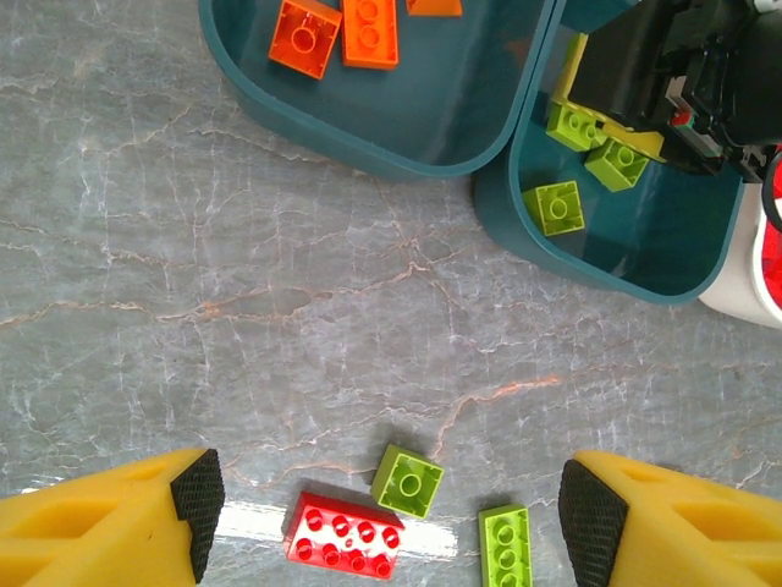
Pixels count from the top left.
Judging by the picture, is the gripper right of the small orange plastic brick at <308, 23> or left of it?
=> Right.
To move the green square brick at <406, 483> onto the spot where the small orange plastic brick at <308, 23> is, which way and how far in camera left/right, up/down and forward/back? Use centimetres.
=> 5.4 cm to the left; 26.0 cm up; 2.6 cm back.
